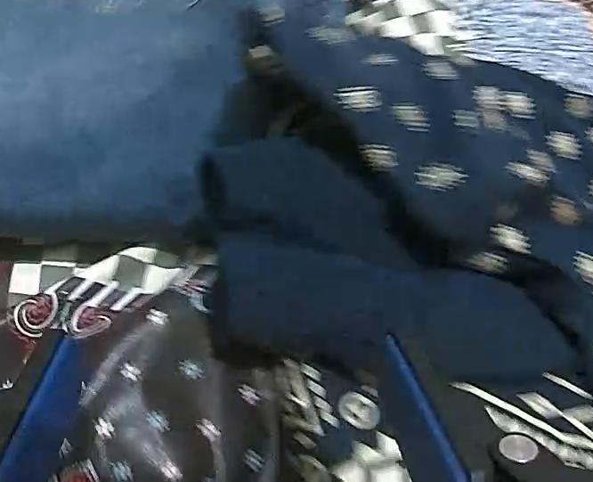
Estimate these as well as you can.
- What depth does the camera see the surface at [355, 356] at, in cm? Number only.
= 18.3
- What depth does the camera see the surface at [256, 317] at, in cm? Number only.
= 17.1
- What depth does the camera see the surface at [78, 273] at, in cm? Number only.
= 21.0
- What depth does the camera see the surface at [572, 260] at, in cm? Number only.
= 20.7
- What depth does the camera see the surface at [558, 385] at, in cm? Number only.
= 20.0
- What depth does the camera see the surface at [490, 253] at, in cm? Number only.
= 20.5
